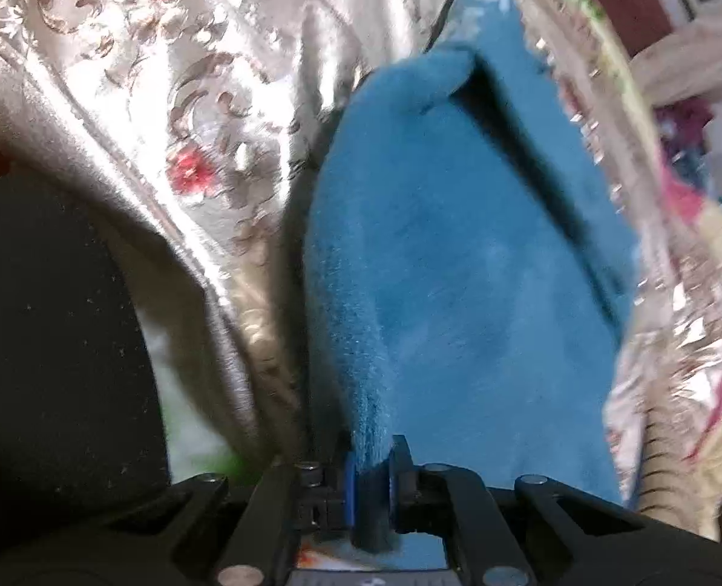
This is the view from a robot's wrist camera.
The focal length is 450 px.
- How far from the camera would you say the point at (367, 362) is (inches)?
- about 5.8 inches
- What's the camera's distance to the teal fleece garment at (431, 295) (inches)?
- about 10.1 inches
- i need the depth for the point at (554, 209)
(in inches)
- about 15.2 inches
